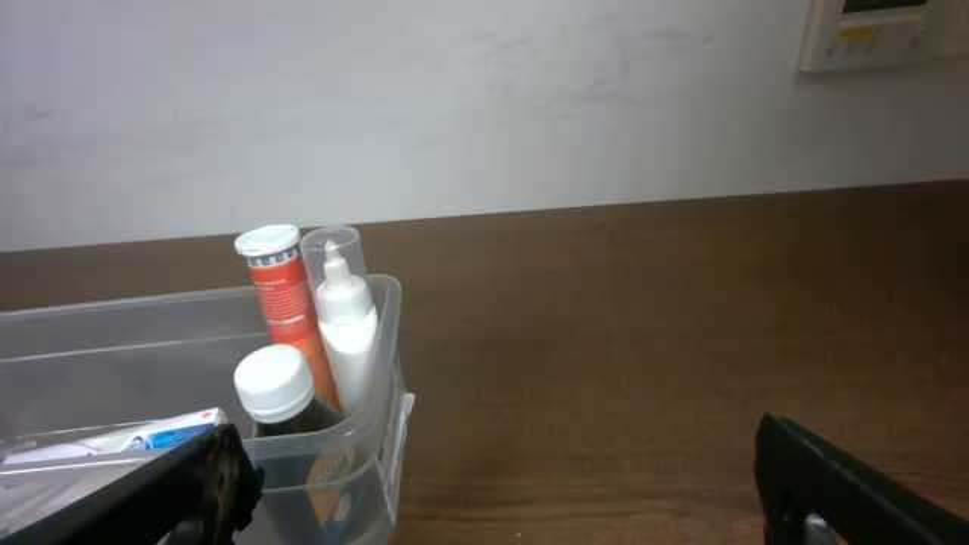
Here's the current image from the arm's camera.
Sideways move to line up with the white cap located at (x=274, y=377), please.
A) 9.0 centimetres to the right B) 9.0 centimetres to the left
B) 9.0 centimetres to the left
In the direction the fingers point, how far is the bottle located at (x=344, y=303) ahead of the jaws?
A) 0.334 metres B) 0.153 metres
B) 0.153 metres
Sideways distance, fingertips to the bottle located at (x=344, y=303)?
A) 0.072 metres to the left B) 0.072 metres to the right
A) 0.072 metres to the left
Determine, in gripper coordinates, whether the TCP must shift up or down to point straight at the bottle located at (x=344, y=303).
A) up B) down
B) down
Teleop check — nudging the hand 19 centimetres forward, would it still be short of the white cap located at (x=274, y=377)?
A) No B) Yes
A) No
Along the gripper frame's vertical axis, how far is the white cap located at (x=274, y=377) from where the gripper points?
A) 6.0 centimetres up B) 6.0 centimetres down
B) 6.0 centimetres down
